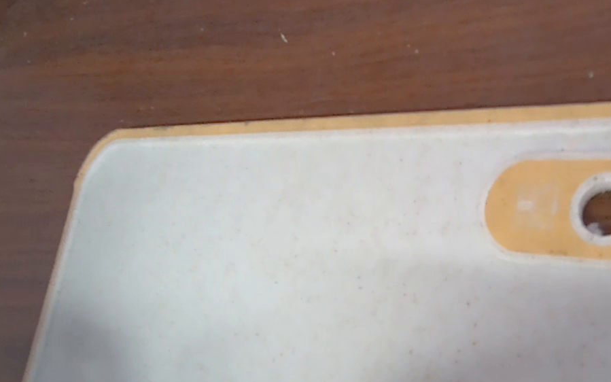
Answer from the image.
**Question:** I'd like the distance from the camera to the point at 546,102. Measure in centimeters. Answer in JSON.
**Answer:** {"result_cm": 12.1}

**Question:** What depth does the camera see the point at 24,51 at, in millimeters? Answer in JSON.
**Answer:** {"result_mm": 346}

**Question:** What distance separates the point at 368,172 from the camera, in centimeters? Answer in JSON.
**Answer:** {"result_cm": 14.9}

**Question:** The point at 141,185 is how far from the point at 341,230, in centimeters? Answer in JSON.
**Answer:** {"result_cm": 10.8}

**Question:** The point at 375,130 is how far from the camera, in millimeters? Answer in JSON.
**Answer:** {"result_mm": 153}

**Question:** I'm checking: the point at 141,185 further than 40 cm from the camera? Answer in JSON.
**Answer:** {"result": false}

